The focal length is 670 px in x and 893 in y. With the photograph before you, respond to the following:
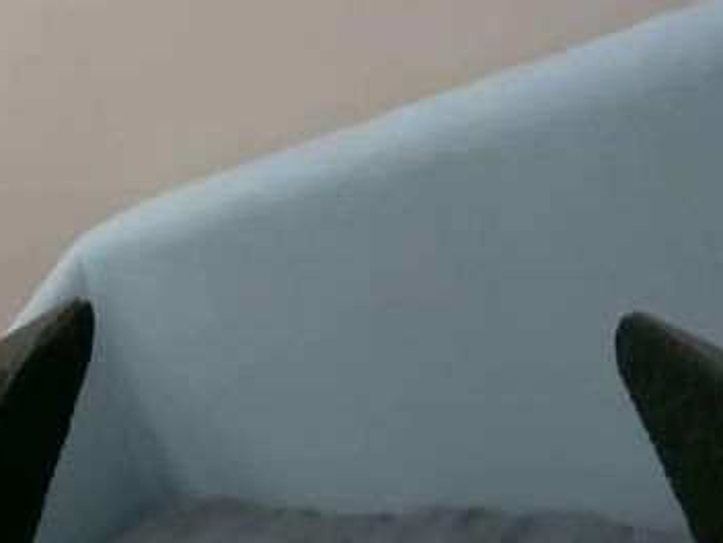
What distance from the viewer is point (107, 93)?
111.8 centimetres

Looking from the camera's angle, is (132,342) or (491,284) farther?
(132,342)

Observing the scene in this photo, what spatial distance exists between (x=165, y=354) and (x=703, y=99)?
75.5cm

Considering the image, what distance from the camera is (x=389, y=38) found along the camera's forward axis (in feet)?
2.861

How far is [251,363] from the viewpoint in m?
0.940

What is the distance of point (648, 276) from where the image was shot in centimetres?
67.9

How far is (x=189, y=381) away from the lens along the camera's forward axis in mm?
1010

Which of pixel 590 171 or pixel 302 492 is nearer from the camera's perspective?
pixel 590 171

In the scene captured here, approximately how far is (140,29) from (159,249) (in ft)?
0.907

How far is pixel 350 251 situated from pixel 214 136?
0.339 m

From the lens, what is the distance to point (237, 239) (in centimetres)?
90.5

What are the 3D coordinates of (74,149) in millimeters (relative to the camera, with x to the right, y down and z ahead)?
(-528, -169, 1194)

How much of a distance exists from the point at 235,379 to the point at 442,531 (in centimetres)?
36.8

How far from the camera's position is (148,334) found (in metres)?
1.024

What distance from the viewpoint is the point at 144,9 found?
1.035 m

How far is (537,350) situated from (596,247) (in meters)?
0.108

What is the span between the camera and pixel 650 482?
2.387ft

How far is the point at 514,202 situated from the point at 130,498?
2.390 ft

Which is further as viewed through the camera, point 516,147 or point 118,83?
point 118,83

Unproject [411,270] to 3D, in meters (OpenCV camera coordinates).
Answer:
(0.057, 0.000, 0.790)

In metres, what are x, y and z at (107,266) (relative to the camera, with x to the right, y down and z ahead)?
(-0.407, -0.006, 1.037)
